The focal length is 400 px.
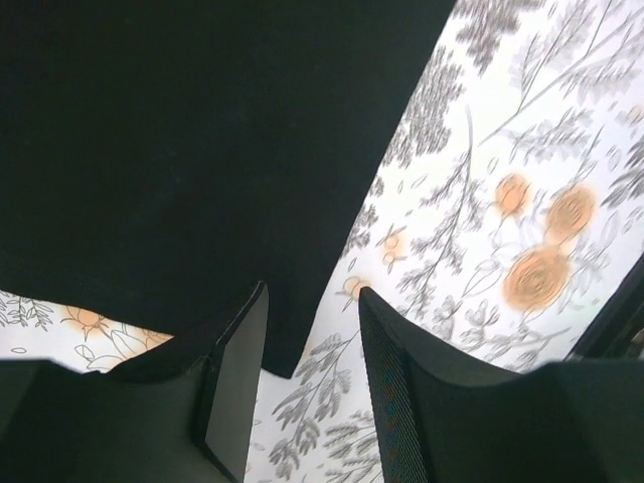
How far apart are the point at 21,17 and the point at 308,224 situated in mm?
138

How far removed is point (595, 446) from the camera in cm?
2.9

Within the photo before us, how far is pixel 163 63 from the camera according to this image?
6.21 inches

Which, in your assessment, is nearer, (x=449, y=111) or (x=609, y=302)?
(x=449, y=111)

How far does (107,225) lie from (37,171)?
3.5 cm

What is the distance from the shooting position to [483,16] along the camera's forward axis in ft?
0.563

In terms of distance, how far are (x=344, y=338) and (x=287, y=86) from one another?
5.21 inches

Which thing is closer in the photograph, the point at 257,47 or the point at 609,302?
the point at 257,47

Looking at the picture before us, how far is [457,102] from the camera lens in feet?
0.600

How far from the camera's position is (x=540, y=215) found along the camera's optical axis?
211mm

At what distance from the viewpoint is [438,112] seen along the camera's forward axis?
7.20 inches

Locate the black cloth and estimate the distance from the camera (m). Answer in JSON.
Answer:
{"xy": [202, 151], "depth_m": 0.172}

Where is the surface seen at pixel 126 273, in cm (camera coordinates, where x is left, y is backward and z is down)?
(8.8, -18.5, 1.3)

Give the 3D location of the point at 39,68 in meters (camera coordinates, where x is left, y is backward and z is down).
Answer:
(0.107, -0.152, -0.069)

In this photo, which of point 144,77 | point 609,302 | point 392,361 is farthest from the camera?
point 609,302

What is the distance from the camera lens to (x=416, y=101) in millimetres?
180

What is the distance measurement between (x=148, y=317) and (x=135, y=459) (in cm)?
15.5

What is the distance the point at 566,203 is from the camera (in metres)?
0.210
